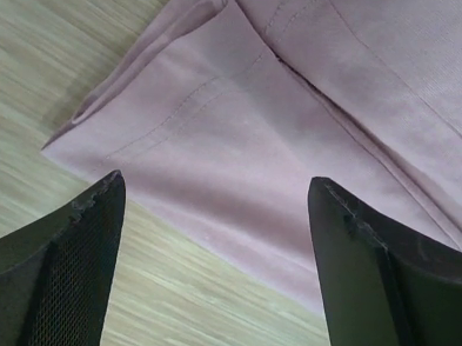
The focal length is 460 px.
Q1. How far is the pink cloth at 402,47 beyond where the jaws currently end, along the gripper axis? Round it. Answer in a sentence.
A1. The remaining forward travel before the fingers are even with the pink cloth at 402,47 is 0.04m.

Q2. For the next grasp on the pink cloth at 402,47, shift left or shift right? Answer in a sentence.
A2. Aligning the TCP with the pink cloth at 402,47 requires a shift to the right.

